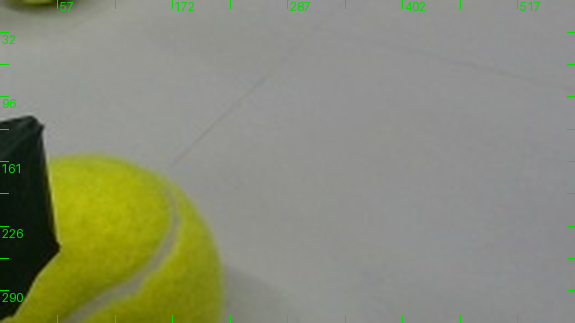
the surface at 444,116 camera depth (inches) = 10.1
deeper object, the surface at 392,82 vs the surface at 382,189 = surface at 392,82
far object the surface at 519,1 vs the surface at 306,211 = surface at 519,1
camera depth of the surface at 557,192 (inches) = 8.6
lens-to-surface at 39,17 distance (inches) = 12.8
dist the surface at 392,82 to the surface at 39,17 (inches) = 7.9
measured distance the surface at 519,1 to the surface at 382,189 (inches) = 7.7
